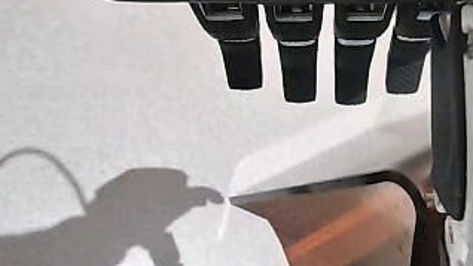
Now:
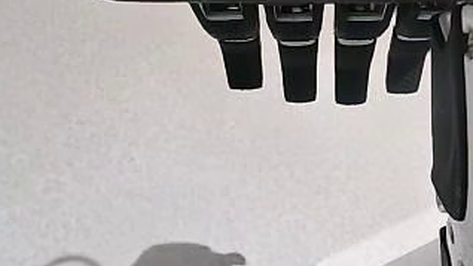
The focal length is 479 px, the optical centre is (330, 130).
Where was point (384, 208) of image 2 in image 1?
[307, 105]
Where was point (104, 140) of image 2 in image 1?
[3, 36]
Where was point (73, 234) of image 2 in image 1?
out of view
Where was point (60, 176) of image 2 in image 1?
out of view
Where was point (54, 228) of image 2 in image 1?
out of view
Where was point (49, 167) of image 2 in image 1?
out of view
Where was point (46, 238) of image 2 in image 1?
out of view
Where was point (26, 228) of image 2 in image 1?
out of view
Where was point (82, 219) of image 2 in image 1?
out of view
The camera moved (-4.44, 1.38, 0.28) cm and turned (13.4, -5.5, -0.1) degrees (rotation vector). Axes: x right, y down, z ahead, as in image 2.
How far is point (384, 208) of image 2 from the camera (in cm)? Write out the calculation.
In image 1: (307, 105)
Lens distortion: small
Without the rotation = (307, 105) rotated by (-13.4, 5.5, 0.1) degrees = (353, 218)
Shift in x = 353 − 384 = -31 px
Pixels from centre = 353 − 330 = 23 px
Depth = (focal length × move right − pixels from centre × move ahead) ÷ shift = (479 × (-4.44) − 23 × 0.28) ÷ (-31) = (-2126.76 − 6.44) ÷ (-31) = -2133.2 ÷ (-31) = 68.8 cm
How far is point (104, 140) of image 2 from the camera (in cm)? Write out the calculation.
In image 1: (3, 36)
Lens distortion: small
Without the rotation = (3, 36) rotated by (-13.4, 5.5, 0.1) degrees = (71, 151)
Shift in x = 71 − 104 = -33 px
Pixels from centre = 71 − 330 = -259 px
Depth = (focal length × move right − pixels from centre × move ahead) ÷ shift = (479 × (-4.44) − (-259) × 0.28) ÷ (-33) = (-2126.76 − (-72.52)) ÷ (-33) = -2054.24 ÷ (-33) = 62.2 cm
